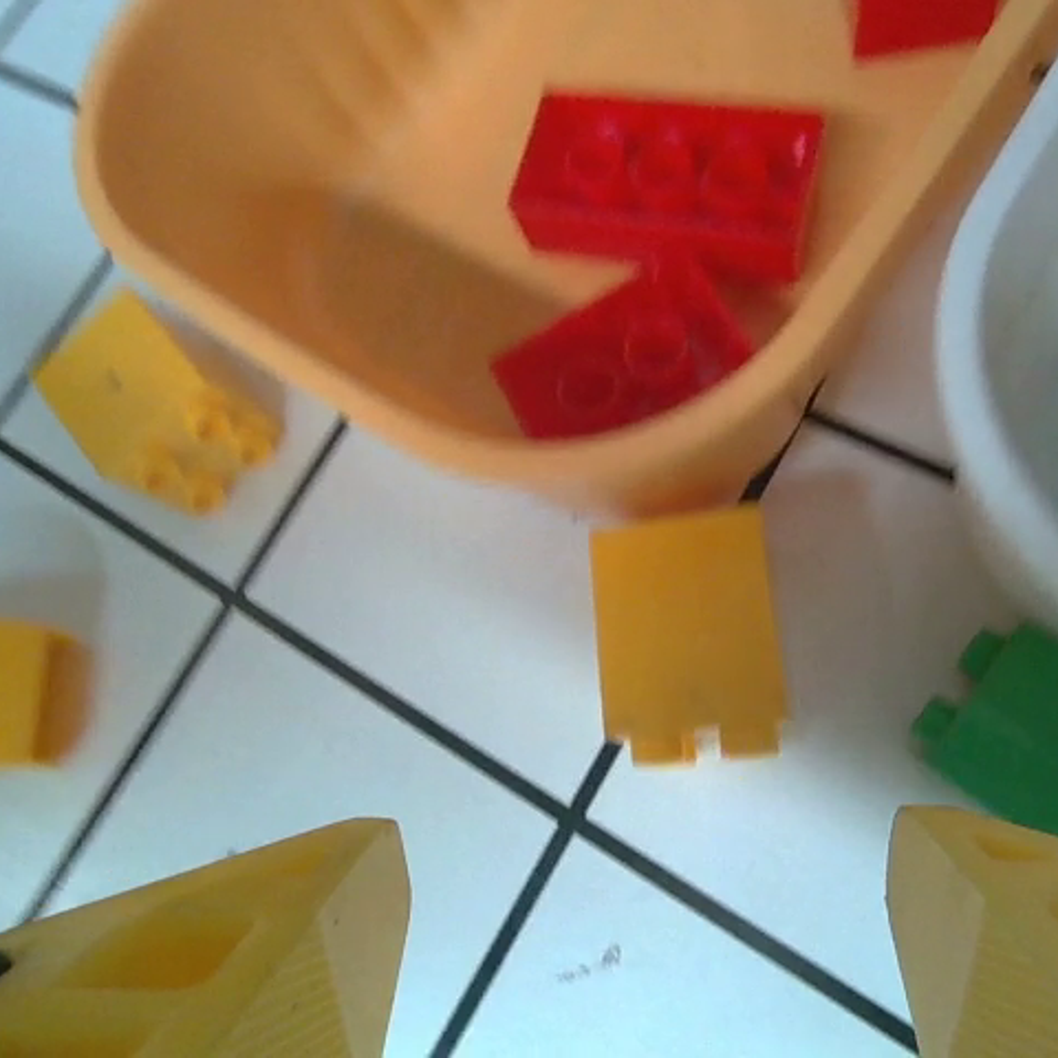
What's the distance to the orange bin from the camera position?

207 mm

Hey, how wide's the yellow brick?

32 mm

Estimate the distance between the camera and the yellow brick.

152 mm

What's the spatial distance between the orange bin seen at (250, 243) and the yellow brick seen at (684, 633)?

144 mm

